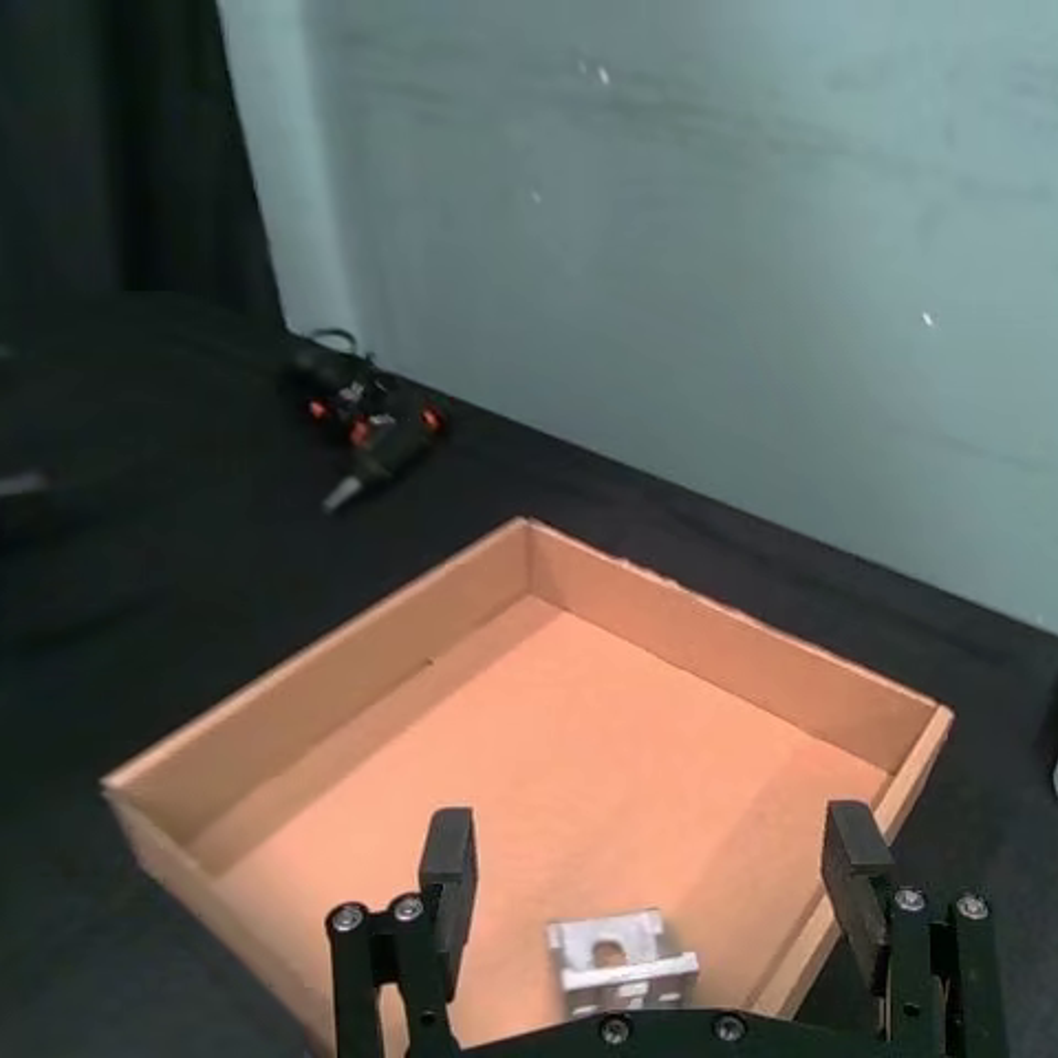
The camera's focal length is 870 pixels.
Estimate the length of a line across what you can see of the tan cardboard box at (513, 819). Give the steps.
Real size ≈ 20.7 cm
Endpoints: (238, 693), (821, 961)
Size in pixels = √((821 − 238)² + (961 − 693)²) = 642 px
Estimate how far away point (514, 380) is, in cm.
98.3
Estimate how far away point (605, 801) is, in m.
0.316
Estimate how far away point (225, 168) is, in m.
0.902
